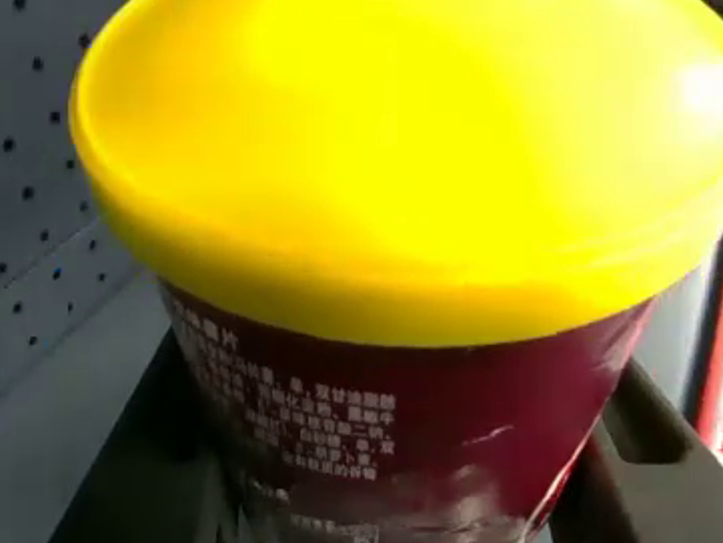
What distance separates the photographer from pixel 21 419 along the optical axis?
29.2 cm

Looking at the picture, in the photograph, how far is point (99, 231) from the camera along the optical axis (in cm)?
32.6

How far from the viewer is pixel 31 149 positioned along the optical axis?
26.9 centimetres

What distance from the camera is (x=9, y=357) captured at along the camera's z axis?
0.296 meters

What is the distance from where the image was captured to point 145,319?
13.43 inches

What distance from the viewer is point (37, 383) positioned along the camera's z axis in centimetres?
30.6

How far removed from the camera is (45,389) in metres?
0.304

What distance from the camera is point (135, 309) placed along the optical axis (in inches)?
13.60
